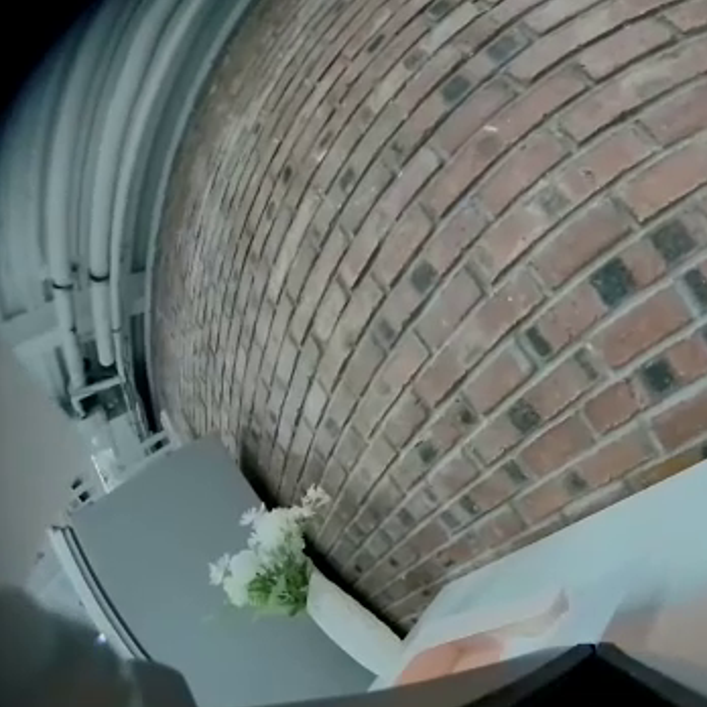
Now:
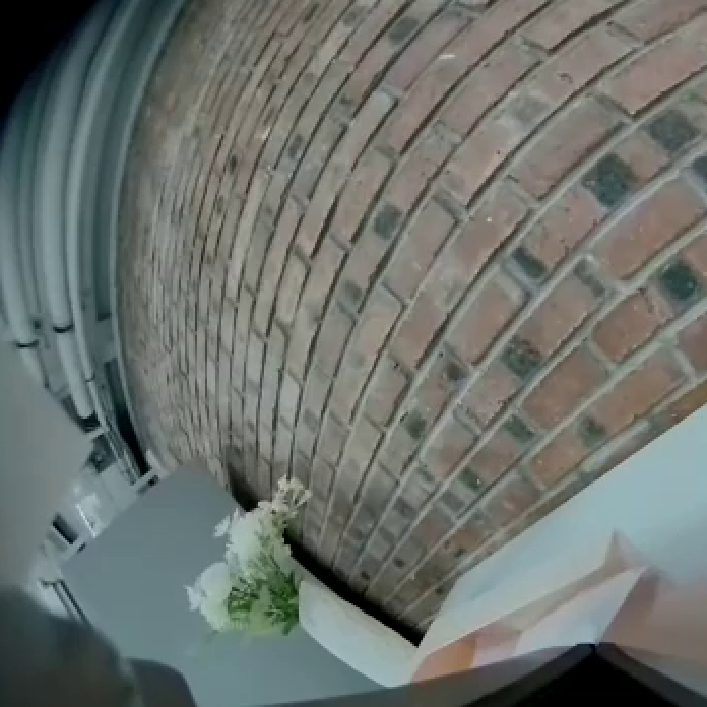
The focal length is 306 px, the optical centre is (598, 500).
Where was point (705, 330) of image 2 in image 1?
[676, 418]
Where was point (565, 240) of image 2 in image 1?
[570, 329]
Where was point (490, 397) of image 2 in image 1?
[494, 443]
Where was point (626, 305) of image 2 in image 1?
[613, 390]
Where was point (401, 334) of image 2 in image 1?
[425, 376]
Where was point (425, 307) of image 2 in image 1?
[448, 360]
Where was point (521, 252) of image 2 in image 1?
[533, 332]
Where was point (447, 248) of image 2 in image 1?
[472, 315]
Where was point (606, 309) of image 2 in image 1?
[597, 390]
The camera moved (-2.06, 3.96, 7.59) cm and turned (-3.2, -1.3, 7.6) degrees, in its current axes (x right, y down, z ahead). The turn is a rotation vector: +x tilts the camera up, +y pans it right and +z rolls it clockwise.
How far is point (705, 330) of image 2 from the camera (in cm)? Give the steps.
In image 1: (676, 418)
Lens distortion: too large to triangulate
Depth ≈ 28.1 cm
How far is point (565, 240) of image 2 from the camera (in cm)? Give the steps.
In image 1: (570, 329)
Lens distortion: too large to triangulate
Depth ≈ 24.8 cm
